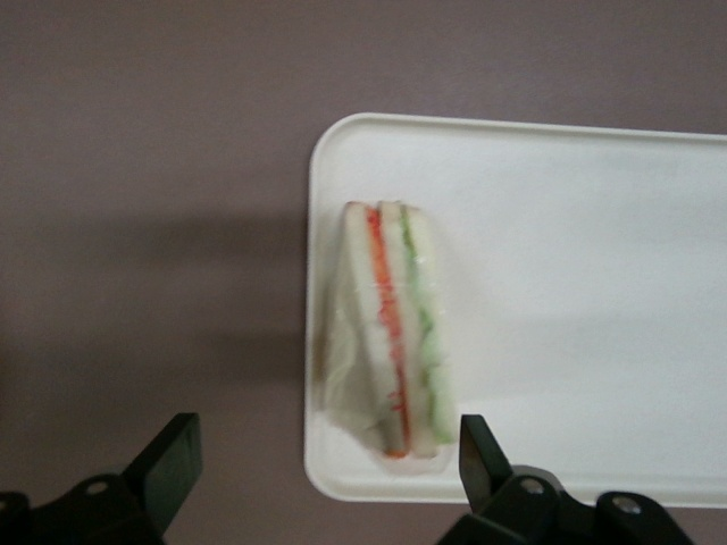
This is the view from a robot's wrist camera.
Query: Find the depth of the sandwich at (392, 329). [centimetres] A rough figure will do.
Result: 23 cm
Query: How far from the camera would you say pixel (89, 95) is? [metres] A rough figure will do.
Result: 0.26 m
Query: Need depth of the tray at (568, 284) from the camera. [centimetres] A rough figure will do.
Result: 30 cm
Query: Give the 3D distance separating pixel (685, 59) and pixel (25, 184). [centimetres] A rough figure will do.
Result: 41 cm
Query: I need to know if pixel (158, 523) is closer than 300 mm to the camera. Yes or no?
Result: Yes
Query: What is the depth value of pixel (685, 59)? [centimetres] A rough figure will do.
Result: 27 cm
